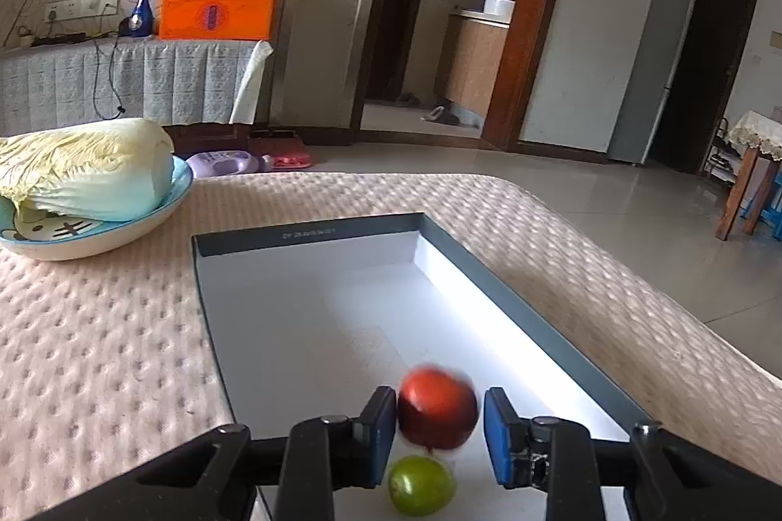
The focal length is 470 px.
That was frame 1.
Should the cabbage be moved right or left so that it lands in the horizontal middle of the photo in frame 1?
right

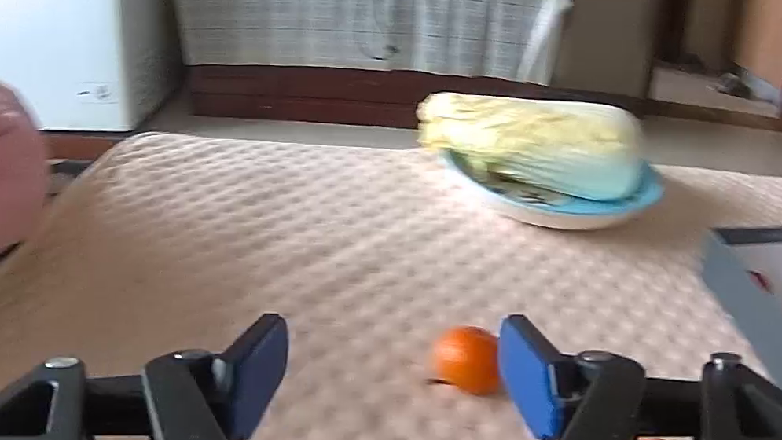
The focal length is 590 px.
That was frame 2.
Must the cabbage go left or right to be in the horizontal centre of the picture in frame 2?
left

